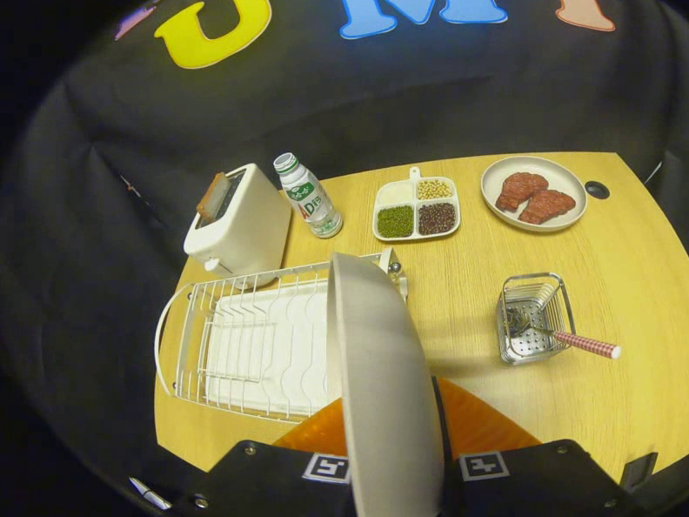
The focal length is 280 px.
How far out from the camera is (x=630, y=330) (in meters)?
0.23

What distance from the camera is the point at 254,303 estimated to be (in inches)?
20.18

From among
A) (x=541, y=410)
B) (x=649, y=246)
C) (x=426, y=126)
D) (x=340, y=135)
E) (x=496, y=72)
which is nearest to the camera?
(x=541, y=410)

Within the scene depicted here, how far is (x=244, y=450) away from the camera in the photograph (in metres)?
0.07

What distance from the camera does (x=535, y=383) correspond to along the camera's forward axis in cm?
26.5

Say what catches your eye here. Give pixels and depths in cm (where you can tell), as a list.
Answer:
- wooden table [629,295]: 25.8 cm
- white wire dish rack [251,346]
- white toaster [239,221]: 44.3 cm
- small bottle [308,196]: 45.8 cm
- spoon [587,344]
- beige plate [382,381]: 7.6 cm

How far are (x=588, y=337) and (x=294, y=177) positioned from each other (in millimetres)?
511

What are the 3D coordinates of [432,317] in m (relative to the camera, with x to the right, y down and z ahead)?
(0.122, 0.095, 0.378)

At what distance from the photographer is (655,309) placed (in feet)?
0.73

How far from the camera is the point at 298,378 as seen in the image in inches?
15.61

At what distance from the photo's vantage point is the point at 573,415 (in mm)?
214

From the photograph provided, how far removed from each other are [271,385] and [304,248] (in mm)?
292

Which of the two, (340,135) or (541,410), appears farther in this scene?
(340,135)

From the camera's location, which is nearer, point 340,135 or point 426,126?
point 426,126

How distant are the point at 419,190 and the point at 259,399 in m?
0.51

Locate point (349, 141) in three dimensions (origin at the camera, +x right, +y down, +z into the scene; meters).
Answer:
(-0.002, -0.321, 0.636)

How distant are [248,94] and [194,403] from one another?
74.9cm

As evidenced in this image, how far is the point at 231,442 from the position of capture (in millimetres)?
376
